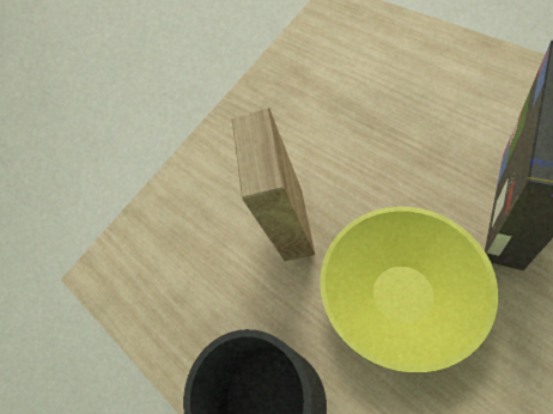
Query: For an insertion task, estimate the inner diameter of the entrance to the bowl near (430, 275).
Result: 81 millimetres
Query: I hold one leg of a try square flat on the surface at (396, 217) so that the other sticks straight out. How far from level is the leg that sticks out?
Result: 42 deg
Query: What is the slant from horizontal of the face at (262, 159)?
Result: 0 deg
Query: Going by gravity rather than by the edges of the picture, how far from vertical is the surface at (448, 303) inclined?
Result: 46 deg
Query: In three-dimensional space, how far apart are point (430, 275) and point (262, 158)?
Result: 124 millimetres
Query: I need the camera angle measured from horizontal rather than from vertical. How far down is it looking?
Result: 63 deg
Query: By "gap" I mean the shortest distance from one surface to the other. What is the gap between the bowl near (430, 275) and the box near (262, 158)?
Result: 12 millimetres
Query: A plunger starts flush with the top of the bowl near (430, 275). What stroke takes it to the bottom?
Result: 25 millimetres
